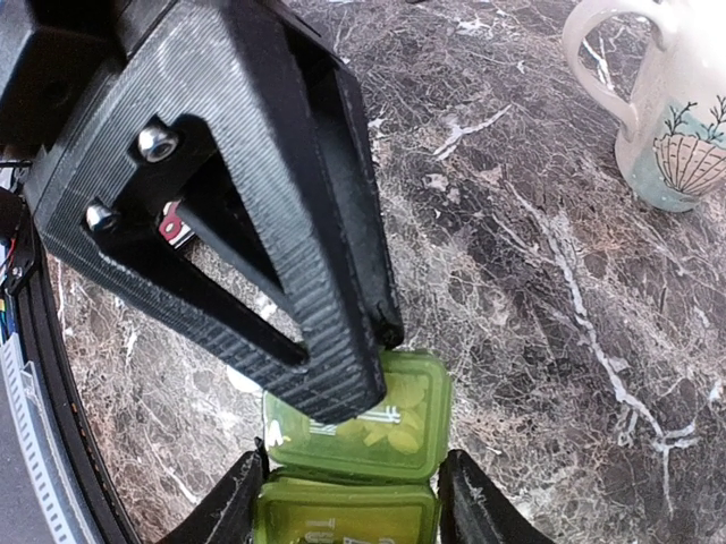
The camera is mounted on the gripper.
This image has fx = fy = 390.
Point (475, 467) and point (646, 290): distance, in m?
roughly 0.180 metres
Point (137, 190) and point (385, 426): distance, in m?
roughly 0.070 metres
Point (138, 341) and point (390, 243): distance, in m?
roughly 0.202 metres
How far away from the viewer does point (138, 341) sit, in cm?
Looks like 26.5 centimetres.
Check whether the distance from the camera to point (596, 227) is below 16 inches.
yes
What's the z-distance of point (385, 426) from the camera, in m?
The camera is 0.081 metres from point (385, 426).
